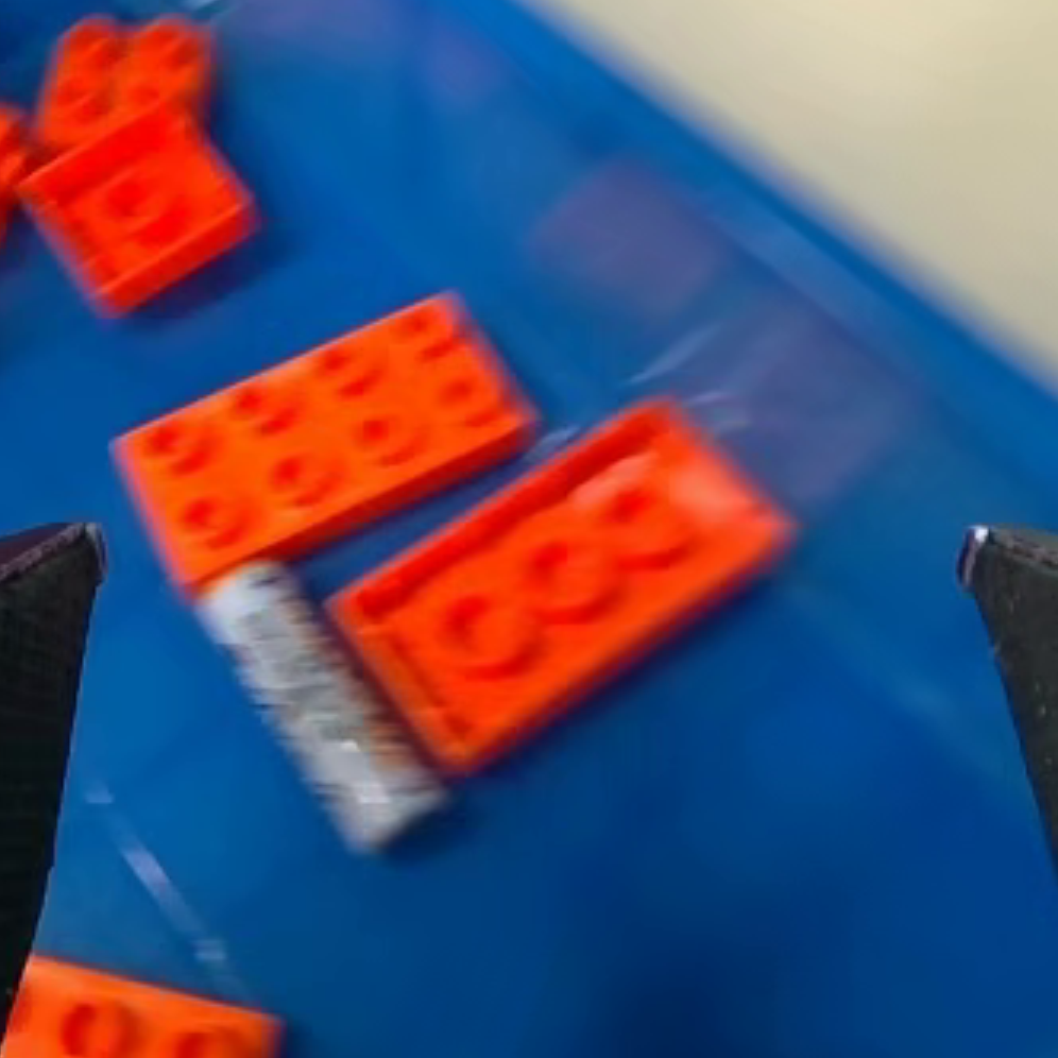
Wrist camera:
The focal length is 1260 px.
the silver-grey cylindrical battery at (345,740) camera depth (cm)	18
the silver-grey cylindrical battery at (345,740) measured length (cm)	5
